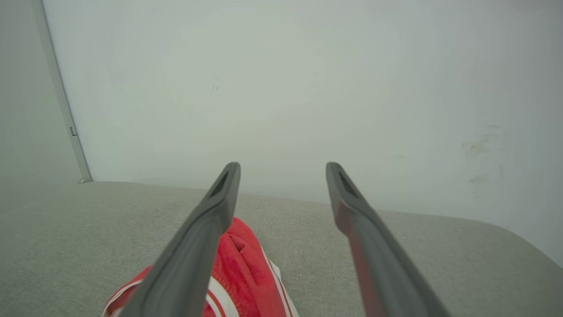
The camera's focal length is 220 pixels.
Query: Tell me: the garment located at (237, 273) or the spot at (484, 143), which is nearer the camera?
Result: The garment located at (237, 273).
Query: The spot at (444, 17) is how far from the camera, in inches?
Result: 19.1 in.
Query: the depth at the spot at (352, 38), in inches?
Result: 21.3 in.
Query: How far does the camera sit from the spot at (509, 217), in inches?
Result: 22.3 in.
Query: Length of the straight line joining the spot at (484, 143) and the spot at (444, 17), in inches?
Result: 13.0 in.
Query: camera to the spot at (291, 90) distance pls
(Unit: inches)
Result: 24.0 in.
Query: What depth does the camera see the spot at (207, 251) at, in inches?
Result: 2.8 in.
